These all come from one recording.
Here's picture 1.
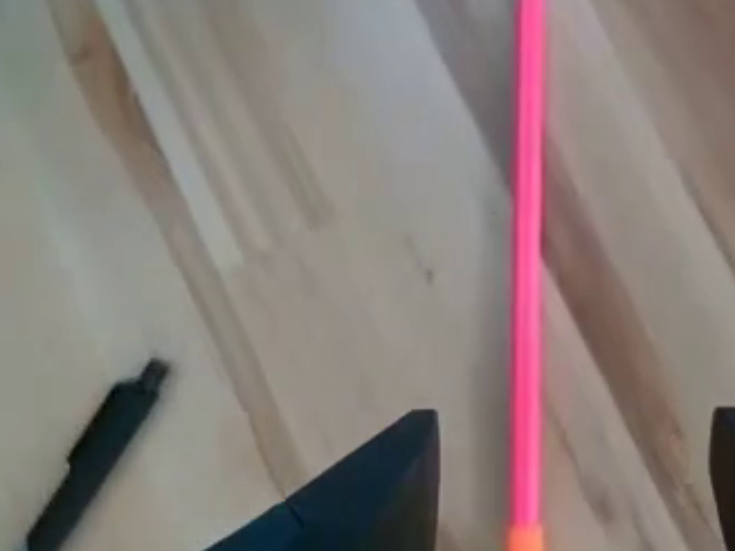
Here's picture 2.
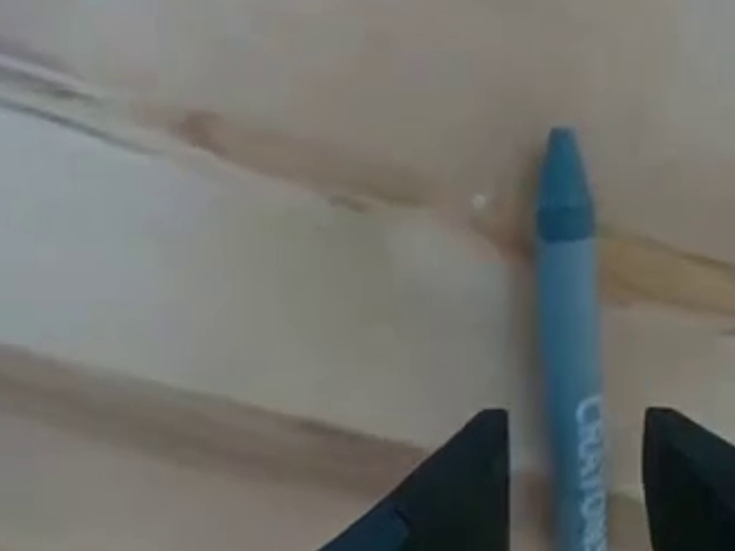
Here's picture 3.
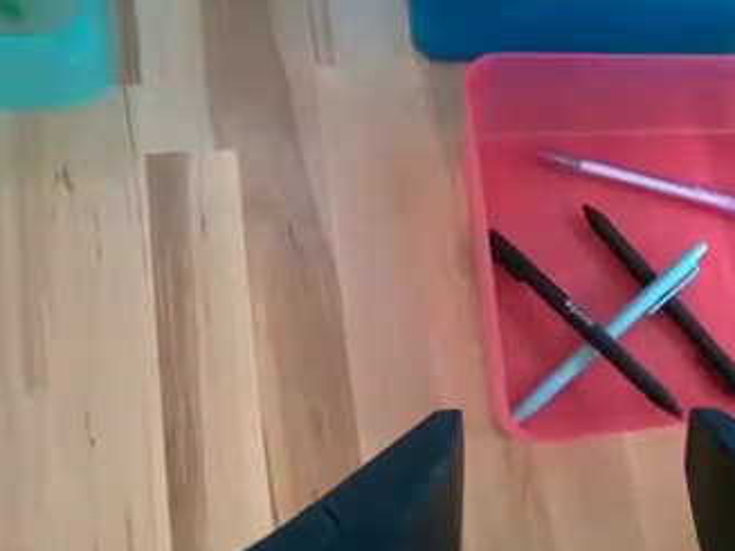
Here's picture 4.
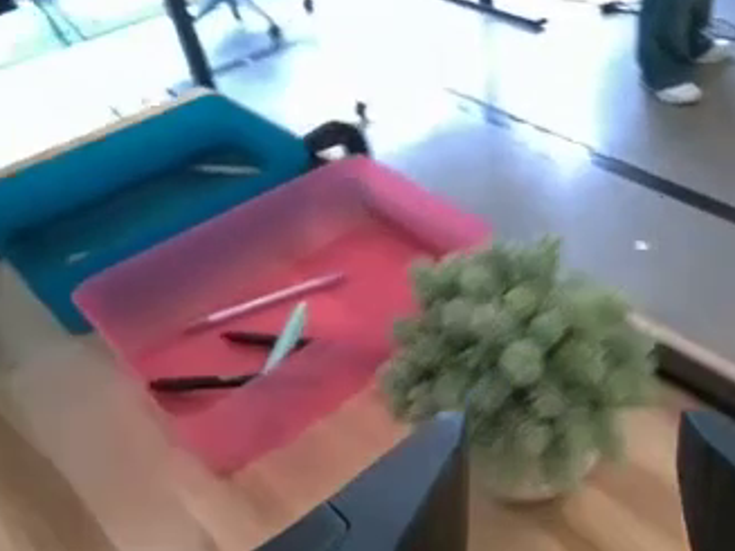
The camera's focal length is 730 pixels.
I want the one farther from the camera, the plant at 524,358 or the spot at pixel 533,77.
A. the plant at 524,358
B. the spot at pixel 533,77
B
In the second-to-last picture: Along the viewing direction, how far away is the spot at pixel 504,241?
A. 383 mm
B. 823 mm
A
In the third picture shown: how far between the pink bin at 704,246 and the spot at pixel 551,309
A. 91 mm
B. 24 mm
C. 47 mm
A
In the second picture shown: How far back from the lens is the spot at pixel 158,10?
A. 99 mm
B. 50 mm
A
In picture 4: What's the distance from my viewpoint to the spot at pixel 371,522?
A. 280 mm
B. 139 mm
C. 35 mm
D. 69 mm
D
